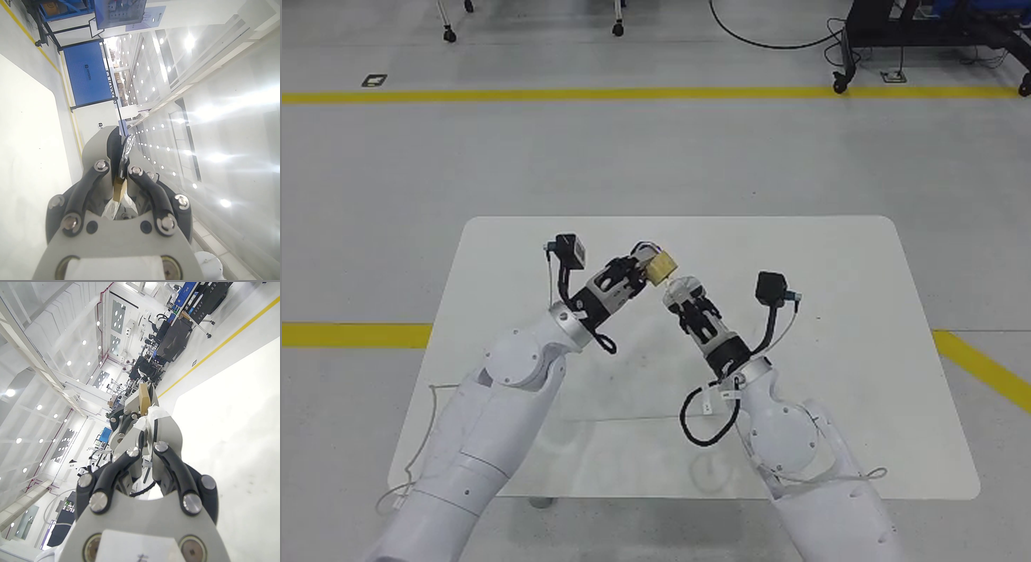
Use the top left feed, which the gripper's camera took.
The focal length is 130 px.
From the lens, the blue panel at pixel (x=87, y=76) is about 3.2 meters away.
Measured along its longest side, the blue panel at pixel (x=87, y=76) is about 1.5 meters.
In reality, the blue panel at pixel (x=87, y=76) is 0.9 meters wide.
